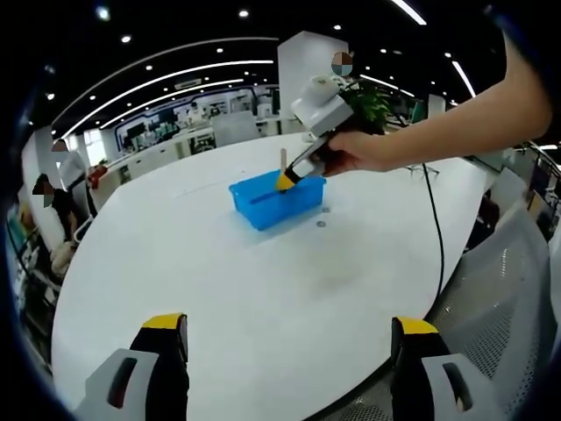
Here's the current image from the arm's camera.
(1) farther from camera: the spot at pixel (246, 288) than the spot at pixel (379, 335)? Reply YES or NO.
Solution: YES
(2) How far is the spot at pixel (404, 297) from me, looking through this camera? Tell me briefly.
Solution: Its depth is about 19.5 centimeters.
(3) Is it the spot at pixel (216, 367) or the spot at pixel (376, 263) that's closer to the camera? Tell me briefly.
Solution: The spot at pixel (216, 367), by the look of it.
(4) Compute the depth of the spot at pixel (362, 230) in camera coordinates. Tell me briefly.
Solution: The camera is 30.7 centimeters from the spot at pixel (362, 230).
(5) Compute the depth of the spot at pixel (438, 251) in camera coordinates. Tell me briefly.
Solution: 24.8 centimeters.
